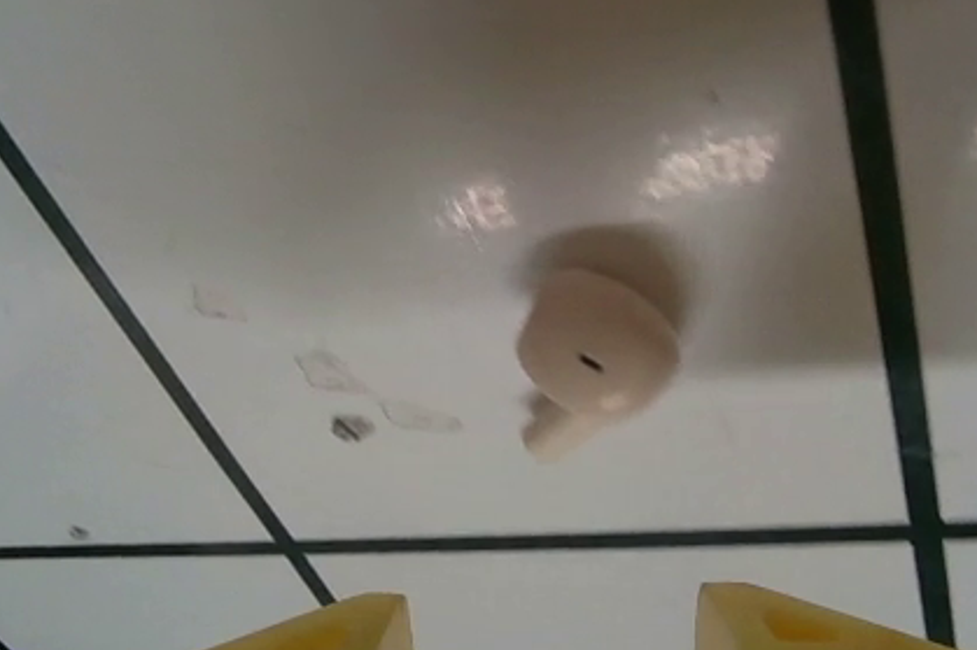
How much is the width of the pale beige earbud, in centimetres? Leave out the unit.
1.8
